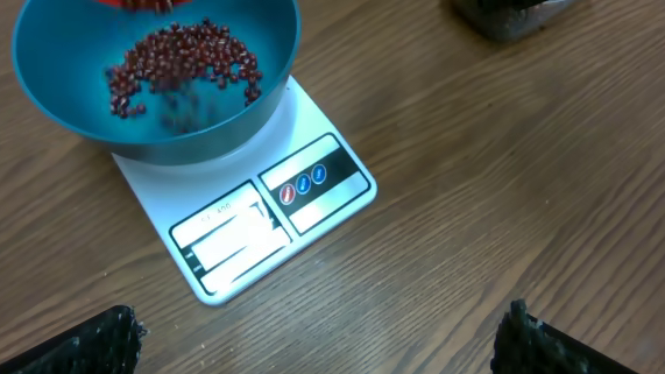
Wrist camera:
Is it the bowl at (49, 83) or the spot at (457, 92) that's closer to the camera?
The bowl at (49, 83).

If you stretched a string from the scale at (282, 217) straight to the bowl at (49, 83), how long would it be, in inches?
6.6 in.

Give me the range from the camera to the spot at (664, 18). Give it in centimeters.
41.3 cm.

